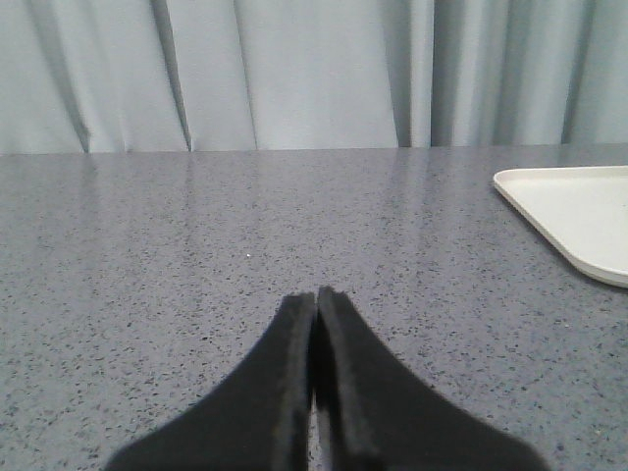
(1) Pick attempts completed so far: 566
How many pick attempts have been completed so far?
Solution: 566 pick attempts
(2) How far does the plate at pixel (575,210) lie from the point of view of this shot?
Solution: 16.1 in.
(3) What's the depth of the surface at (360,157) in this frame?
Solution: 23.3 in.
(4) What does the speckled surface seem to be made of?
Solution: Granite or a similar speckled stone
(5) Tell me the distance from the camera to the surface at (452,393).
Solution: 8.6 in.
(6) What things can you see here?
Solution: A speckled grey surface, a flat cream tray or plate at the right, a pale curtain-like backdrop and a dark pointed gripper at the bottom.
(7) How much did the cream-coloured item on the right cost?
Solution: I can't tell its price from the photo.
